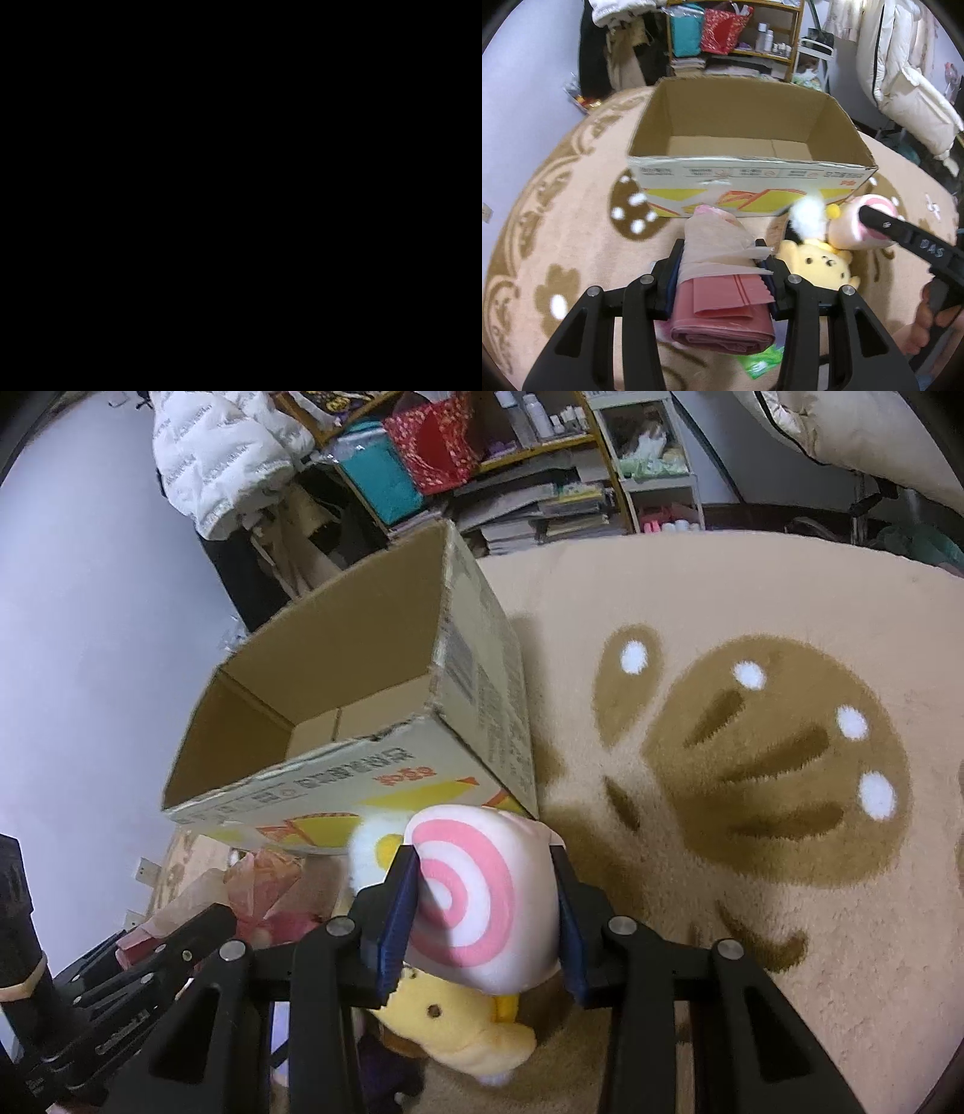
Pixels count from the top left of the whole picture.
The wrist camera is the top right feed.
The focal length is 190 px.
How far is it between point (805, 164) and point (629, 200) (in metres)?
0.211

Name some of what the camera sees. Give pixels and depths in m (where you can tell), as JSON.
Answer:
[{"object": "green packet", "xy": [759, 364]}, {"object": "open cardboard box", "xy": [753, 178], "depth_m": 0.149}, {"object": "yellow plush dog", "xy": [822, 265], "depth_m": 0.157}]

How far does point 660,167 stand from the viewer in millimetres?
130

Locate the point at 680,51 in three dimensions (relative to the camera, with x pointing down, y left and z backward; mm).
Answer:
(-773, 218, -751)

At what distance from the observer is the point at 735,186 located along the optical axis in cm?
15.9

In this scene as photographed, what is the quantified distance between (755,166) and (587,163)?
29.1 centimetres

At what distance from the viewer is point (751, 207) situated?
199 mm

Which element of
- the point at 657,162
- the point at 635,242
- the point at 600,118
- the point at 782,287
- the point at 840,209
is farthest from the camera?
the point at 600,118

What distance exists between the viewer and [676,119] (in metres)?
0.250

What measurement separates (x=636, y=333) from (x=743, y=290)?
0.150ft

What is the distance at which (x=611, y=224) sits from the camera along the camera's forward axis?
0.680 feet

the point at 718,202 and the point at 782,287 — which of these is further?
the point at 718,202

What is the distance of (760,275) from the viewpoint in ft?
0.265

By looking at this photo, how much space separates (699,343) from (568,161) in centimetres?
39.4

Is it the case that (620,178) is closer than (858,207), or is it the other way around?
(858,207)

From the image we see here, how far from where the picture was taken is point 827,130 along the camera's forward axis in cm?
23.1

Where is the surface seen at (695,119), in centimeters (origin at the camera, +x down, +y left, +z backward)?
(-11.2, 3.6, -25.5)

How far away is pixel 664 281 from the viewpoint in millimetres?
74
